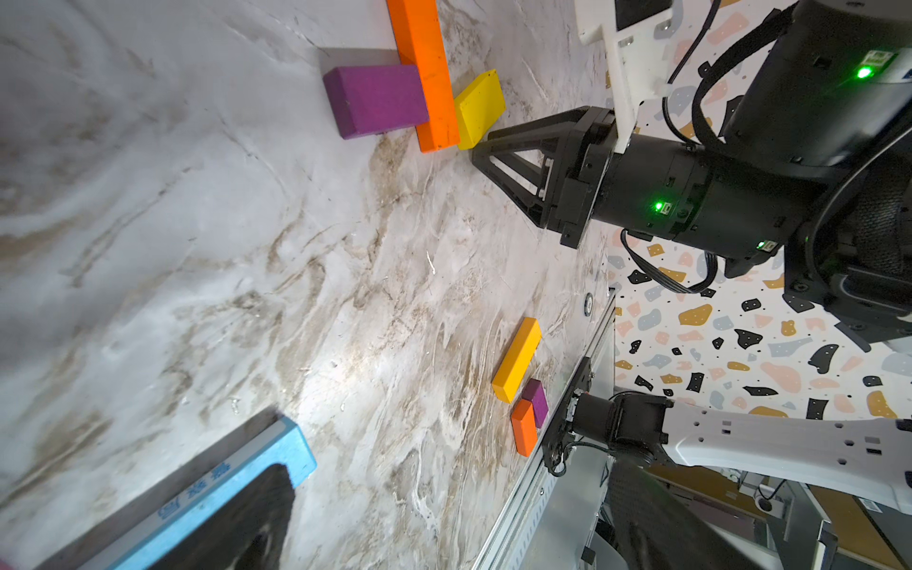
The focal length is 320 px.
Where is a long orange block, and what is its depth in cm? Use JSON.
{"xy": [524, 414], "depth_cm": 37.0}
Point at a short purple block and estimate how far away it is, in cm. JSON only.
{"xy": [375, 93], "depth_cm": 17.1}
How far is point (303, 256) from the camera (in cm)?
16.4
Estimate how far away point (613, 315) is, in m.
0.737
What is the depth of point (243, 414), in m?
0.150
